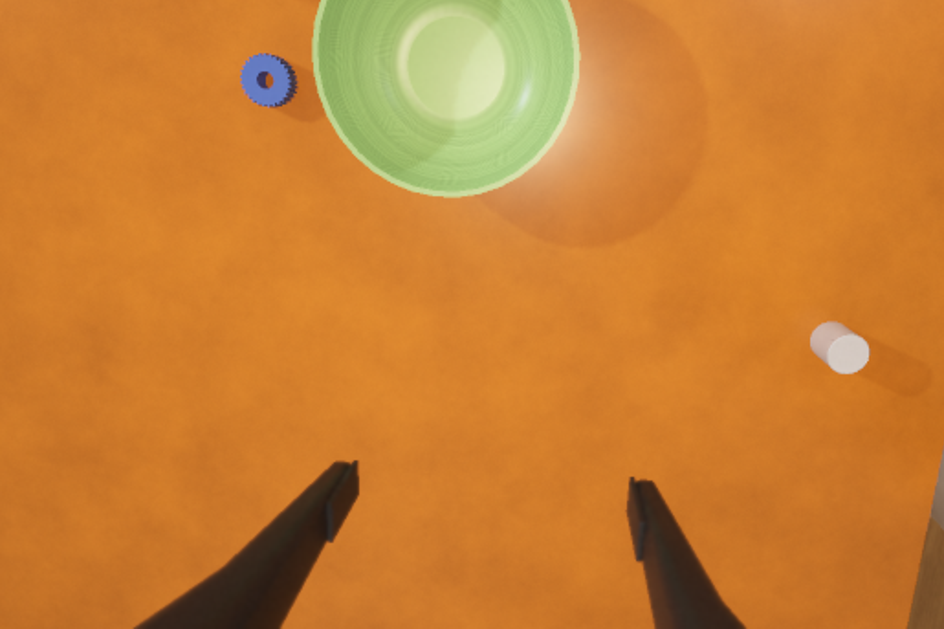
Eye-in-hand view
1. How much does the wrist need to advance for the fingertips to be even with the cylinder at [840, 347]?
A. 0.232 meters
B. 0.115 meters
A
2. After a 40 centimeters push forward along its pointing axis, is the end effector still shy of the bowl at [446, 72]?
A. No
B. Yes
A
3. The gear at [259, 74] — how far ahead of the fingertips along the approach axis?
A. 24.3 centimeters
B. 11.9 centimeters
A
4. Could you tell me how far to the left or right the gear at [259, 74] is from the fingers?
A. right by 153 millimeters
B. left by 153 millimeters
B
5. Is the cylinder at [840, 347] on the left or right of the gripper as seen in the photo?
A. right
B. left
A
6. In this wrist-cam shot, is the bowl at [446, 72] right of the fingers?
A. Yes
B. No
B
